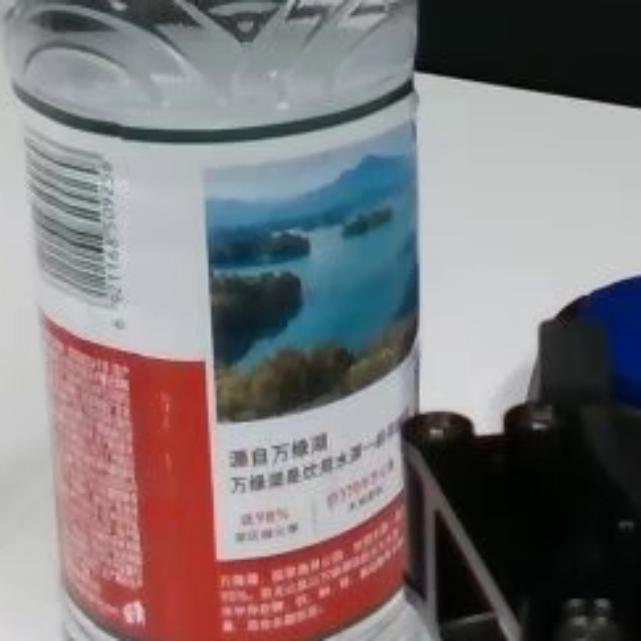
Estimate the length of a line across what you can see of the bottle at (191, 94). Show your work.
Real size ≈ 5.9 cm
Edges: (18, 97), (416, 92)
Size in the image = √((416 − 18)² + (97 − 92)²) = 398 px
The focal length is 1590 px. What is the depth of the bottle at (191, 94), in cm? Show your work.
Depth = focal length × real size ÷ size in the image = 1590 × 5.9 ÷ 398 = 23.6 cm
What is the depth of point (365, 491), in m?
0.259
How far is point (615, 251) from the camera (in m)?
0.503
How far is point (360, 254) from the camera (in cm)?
24.4
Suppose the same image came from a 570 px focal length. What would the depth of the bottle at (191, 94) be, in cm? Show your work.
Depth = focal length × real size ÷ size in the image = 570 × 5.9 ÷ 398 = 8.4 cm
